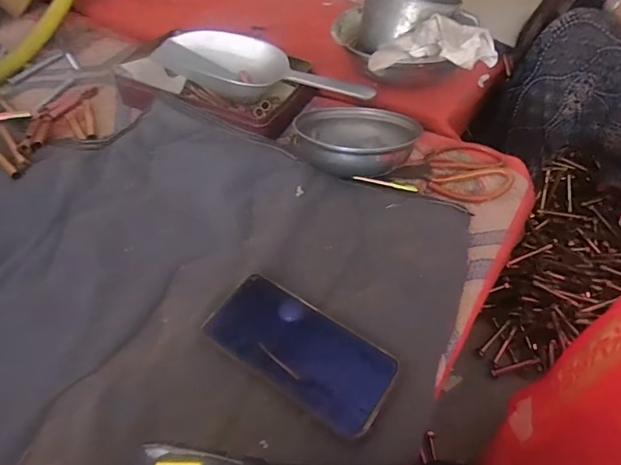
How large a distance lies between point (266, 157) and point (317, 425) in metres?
0.322

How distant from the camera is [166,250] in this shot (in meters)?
0.480

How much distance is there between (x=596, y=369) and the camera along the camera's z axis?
0.457 meters

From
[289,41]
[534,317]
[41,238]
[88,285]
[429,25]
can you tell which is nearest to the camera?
[88,285]

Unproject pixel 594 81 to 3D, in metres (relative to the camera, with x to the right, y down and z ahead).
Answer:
(0.437, -0.233, 0.673)

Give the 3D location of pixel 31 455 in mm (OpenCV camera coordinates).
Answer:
(-209, 168, 352)

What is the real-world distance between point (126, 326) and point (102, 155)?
0.249 metres

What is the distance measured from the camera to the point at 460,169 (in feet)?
1.792

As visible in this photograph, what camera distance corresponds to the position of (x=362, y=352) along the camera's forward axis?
0.381 metres

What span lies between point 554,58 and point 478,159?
0.264 metres

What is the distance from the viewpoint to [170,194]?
0.534 m

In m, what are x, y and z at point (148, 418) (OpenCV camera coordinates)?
(-0.127, 0.146, 0.363)

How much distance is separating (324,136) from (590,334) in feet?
1.290

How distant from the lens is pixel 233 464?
9.46 inches

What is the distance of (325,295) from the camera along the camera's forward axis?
0.419m

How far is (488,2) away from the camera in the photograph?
0.839m

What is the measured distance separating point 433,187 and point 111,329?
373 mm

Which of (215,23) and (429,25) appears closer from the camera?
(429,25)

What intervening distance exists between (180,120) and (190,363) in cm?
33.9

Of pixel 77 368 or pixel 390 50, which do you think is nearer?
pixel 77 368

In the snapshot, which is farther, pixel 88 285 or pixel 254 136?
pixel 254 136

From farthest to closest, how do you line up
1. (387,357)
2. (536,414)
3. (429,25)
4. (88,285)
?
1. (536,414)
2. (429,25)
3. (88,285)
4. (387,357)

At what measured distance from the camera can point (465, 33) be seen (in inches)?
22.42
